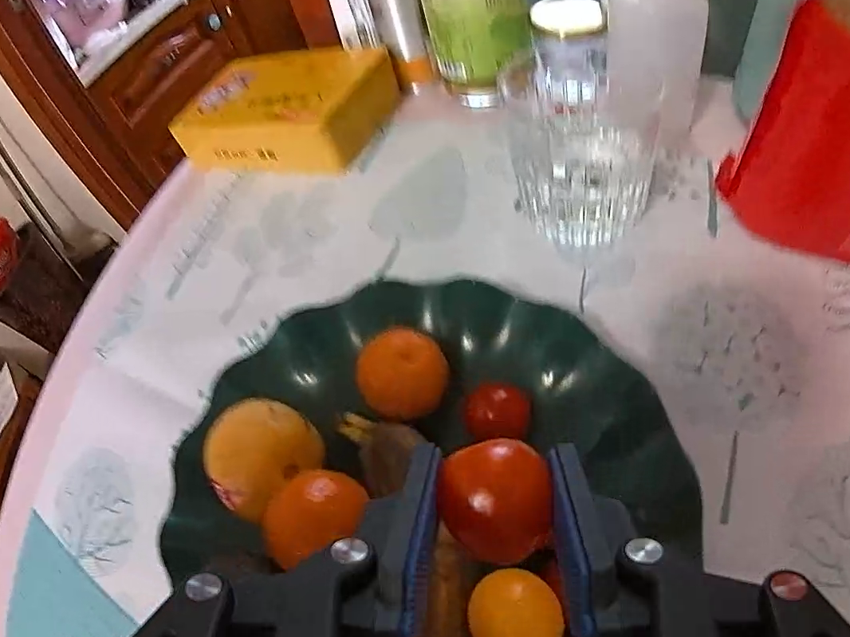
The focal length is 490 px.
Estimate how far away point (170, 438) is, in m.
0.236
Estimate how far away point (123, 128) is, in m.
0.812
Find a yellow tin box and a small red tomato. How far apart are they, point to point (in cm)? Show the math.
Yellow tin box: at (281, 112), depth ≈ 29.7 cm
Small red tomato: at (498, 410), depth ≈ 19.6 cm
Difference across the image ≈ 24.1 cm
Depth difference = 29.7 − 19.6 = 10.1 cm
Distance = √(difference across the image² + depth difference²) = √(24.1² + 10.1²) = 26.1 cm
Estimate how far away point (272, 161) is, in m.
0.326
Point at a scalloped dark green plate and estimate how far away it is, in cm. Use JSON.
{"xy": [516, 327], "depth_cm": 21.9}
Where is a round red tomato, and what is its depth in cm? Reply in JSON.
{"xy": [493, 485], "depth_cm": 10.5}
